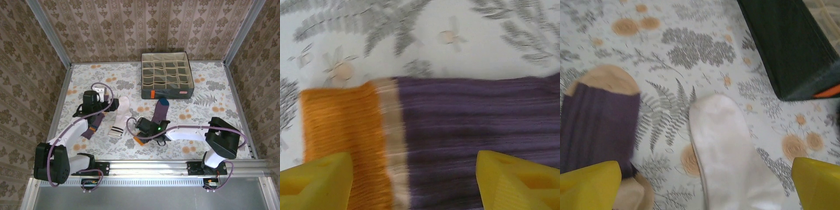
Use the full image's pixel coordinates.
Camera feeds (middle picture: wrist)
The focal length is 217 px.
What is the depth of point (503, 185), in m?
0.067
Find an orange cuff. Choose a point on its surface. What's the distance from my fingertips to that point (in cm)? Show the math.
Where the fingertips would meet: pixel (414, 161), depth ~ 9.3 cm
Orange cuff: pixel (340, 134), depth ~ 11.6 cm
Forward = object depth - fingertip depth = 11.6 - 9.3 = 2.3 cm
Right of the fingertips ~ -3.9 cm
Down from the fingertips ~ -0.6 cm
Distance = sqrt(forward**2 + right**2 + down**2) = sqrt(2.3**2 + (-3.9)**2 + (-0.6)**2) = 4.6 cm
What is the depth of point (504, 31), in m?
0.135
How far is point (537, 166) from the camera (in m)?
0.073
